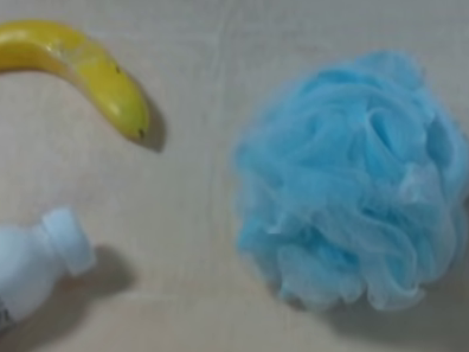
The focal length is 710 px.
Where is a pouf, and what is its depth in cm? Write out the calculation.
Pixel: (359, 180)
Opposite edges: (255, 263), (454, 121)
Size in the image = √((454 - 255)² + (263 - 121)²) = 244 px
Actual size ≈ 13.3 cm
Distance = focal length · actual size / size in the image = 710 · 13.3 / 244 = 38.7 cm
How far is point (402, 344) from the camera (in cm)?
37.2
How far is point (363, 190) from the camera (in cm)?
35.4
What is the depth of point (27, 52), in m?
0.504
